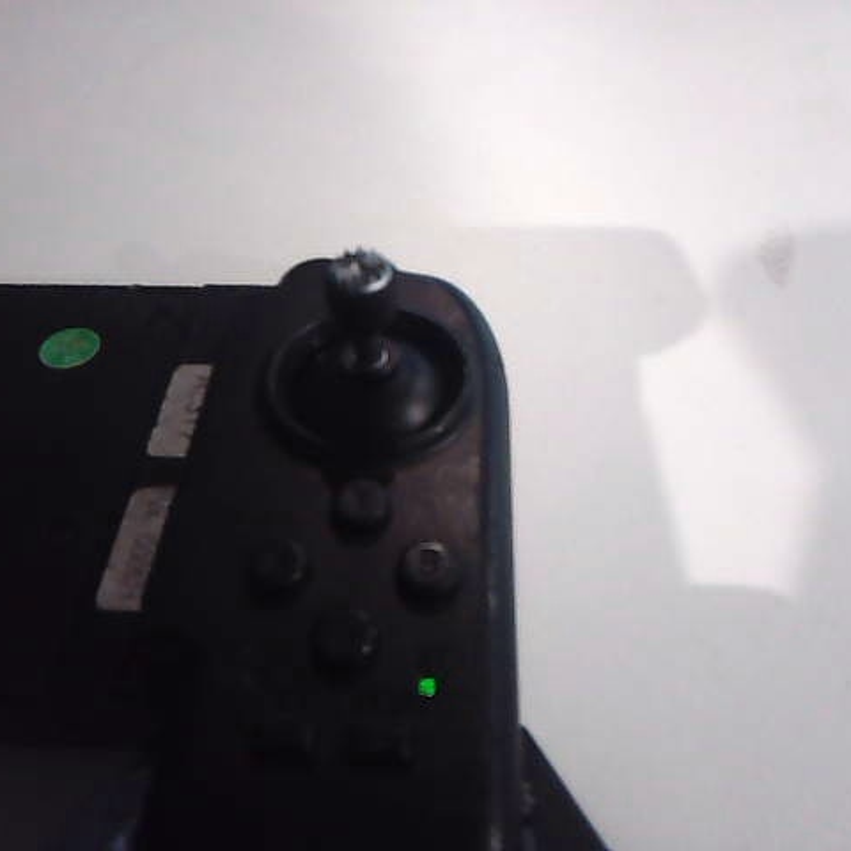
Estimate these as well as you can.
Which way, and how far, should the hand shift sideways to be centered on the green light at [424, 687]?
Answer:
0.010 meters to the right, roughly.
